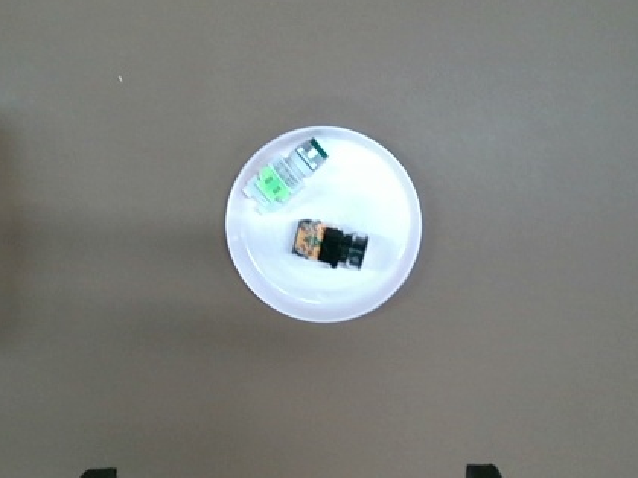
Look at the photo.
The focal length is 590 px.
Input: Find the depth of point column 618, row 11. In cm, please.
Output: Roughly 54 cm
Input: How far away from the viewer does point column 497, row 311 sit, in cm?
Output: Roughly 57 cm
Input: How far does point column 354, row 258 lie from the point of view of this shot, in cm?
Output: Roughly 55 cm
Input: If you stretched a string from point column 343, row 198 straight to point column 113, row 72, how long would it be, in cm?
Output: Roughly 25 cm
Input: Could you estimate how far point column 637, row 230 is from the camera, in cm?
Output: Roughly 55 cm
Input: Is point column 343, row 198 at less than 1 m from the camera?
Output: Yes
